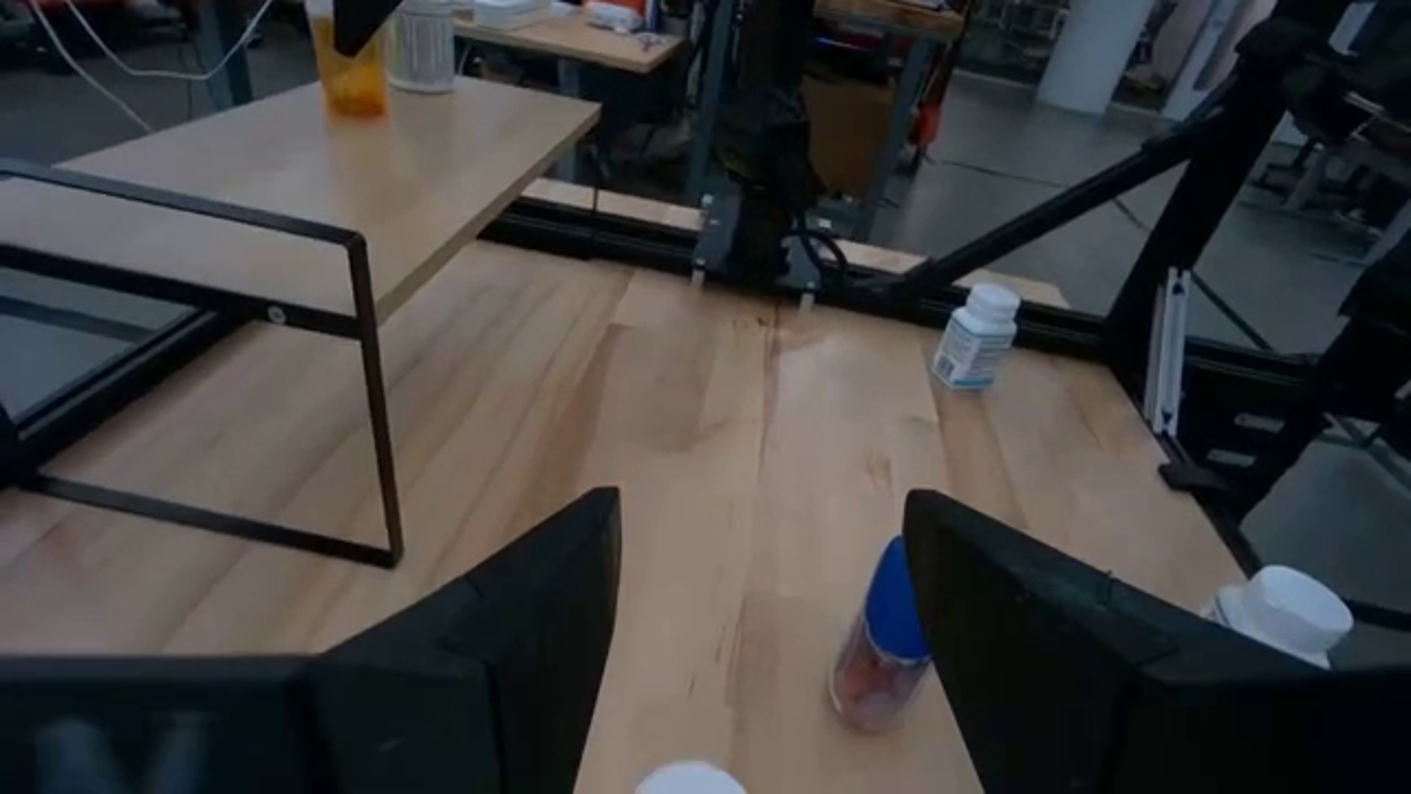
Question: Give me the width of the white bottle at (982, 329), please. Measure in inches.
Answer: The white bottle at (982, 329) has a width of 2.0 in.

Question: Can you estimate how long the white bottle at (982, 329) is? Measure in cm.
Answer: The length of the white bottle at (982, 329) is about 9.2 cm.

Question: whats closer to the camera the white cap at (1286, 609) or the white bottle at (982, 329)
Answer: Of the white cap at (1286, 609) and the white bottle at (982, 329), the camera is closer to the white cap.

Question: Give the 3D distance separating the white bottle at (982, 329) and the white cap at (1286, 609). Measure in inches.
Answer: As the crow flies, the white bottle at (982, 329) to the white cap at (1286, 609) is 11.7 in.

